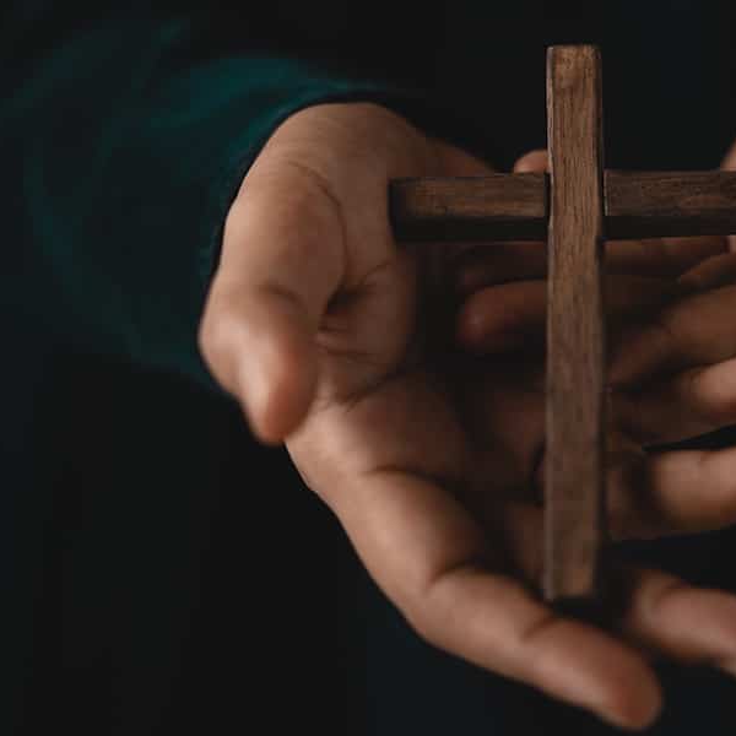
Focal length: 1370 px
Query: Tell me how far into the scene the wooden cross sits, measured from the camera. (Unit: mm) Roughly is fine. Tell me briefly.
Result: The distance between the lens and the wooden cross is 342 mm.
